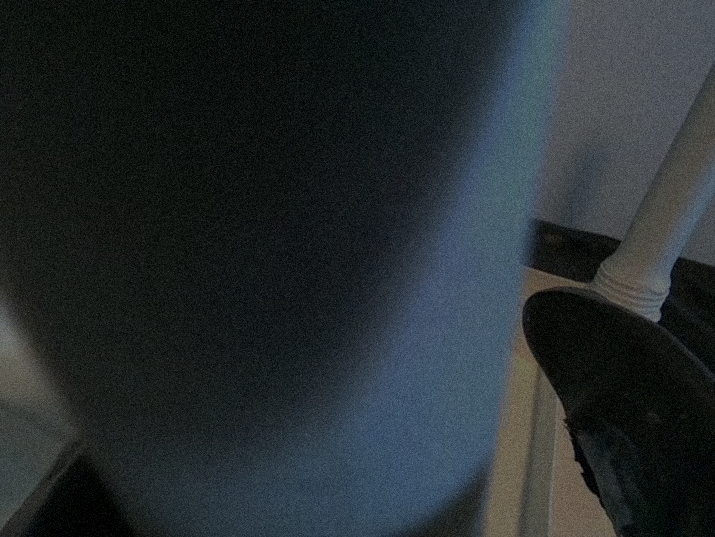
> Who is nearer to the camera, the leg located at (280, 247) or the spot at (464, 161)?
The leg located at (280, 247).
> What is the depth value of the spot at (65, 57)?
2.8 in.
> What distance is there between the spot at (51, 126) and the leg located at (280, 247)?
1.6 in.
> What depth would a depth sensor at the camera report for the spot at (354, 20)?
3.2 in.
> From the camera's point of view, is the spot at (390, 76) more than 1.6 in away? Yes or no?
Yes.
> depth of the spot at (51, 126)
2.8 in.
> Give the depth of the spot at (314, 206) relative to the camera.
2.9 in.
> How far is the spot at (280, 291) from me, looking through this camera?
2.7 in.
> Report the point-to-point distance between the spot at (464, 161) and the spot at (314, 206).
2.7 in.
